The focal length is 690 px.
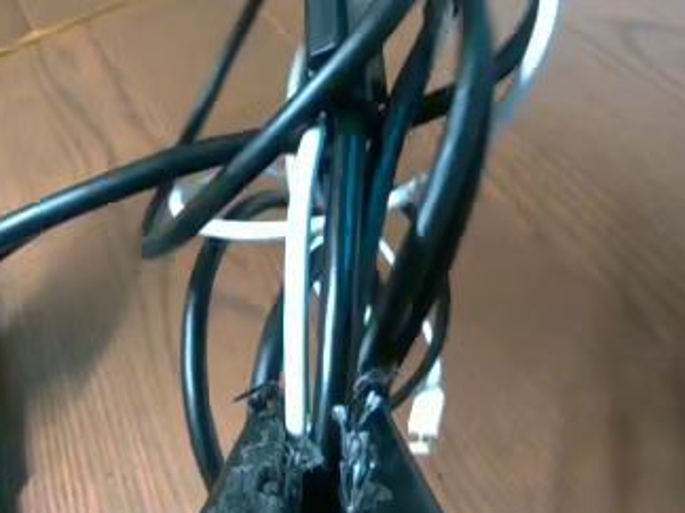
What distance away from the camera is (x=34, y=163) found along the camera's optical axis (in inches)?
26.88

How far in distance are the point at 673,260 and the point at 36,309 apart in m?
0.469

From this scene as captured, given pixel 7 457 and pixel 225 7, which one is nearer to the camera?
pixel 7 457

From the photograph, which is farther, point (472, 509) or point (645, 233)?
point (645, 233)

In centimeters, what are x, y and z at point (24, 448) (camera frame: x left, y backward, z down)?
(21.0, -44.9, 12.7)

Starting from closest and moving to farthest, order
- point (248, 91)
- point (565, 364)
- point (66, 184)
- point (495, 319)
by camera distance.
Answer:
1. point (565, 364)
2. point (495, 319)
3. point (66, 184)
4. point (248, 91)

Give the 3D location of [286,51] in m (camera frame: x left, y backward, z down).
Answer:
(0.063, -0.747, -0.228)

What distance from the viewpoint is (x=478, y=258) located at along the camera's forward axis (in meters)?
0.494

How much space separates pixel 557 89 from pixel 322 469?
23.51 inches

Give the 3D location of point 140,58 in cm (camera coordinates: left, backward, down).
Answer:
(24.4, -80.0, -24.0)

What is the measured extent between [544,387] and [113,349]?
0.295 m

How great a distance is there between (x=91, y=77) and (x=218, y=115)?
0.716ft

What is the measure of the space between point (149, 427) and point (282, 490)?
40.4 centimetres

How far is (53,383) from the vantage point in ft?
1.584

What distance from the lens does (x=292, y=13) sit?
2.635 ft

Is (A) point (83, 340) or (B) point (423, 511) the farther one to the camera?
(A) point (83, 340)

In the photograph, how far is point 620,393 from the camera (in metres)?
0.406

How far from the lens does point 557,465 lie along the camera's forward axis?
38.5cm

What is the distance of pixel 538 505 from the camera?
1.220 feet

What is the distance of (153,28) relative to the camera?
33.44 inches

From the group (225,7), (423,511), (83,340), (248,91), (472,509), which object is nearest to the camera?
(423,511)

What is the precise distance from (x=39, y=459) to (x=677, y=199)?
0.472 metres

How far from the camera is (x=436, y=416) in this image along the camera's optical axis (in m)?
0.404
